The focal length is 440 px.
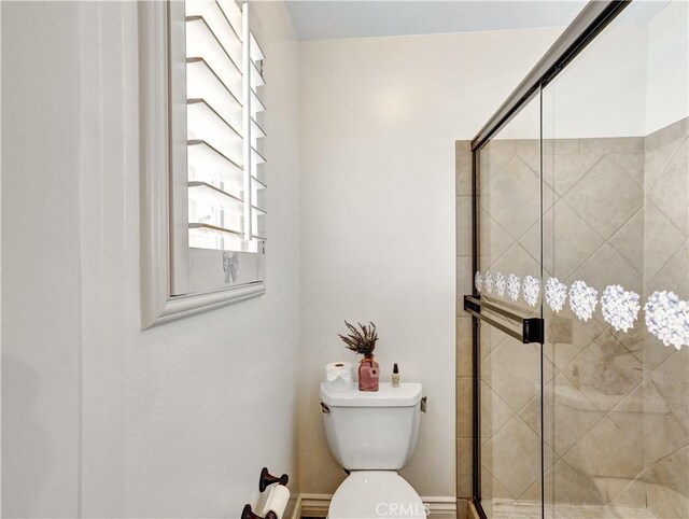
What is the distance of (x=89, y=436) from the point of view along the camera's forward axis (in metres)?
0.50

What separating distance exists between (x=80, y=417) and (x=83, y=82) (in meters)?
0.38

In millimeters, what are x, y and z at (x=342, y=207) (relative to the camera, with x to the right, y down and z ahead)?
(-8, -245, 2045)

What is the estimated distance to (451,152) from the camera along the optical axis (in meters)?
2.00

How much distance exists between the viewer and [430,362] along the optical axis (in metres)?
2.01

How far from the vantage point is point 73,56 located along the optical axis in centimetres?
49

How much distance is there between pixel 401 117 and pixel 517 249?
0.91 metres

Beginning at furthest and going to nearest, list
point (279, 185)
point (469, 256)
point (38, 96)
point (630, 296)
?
point (469, 256)
point (279, 185)
point (630, 296)
point (38, 96)

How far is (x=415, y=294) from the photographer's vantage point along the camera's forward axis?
2.02m

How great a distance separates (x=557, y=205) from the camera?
1.10 metres

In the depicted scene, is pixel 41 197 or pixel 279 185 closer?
pixel 41 197

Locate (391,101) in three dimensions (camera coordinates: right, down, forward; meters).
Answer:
(0.22, -0.73, 2.02)

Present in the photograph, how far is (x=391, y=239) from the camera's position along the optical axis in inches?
79.7

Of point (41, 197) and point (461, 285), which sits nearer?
point (41, 197)

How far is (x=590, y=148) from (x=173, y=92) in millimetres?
821

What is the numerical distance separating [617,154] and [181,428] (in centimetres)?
94

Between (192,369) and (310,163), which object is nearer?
(192,369)

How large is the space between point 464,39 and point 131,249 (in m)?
1.90

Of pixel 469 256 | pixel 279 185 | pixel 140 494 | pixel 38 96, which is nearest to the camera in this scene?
pixel 38 96

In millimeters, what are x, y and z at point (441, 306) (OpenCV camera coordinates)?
(449, 216, 2004)

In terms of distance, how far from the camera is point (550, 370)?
1.14 m

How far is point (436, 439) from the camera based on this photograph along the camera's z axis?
201cm

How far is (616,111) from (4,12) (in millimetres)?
936
